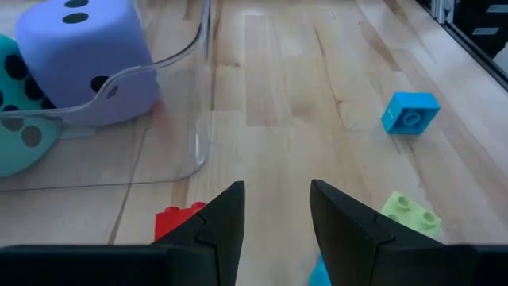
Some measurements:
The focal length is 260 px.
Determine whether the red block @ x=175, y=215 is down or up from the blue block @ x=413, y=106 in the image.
down
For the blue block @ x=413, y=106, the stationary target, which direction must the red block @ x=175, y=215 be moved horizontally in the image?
right
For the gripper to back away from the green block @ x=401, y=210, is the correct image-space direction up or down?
up
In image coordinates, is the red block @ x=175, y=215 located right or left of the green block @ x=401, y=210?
left
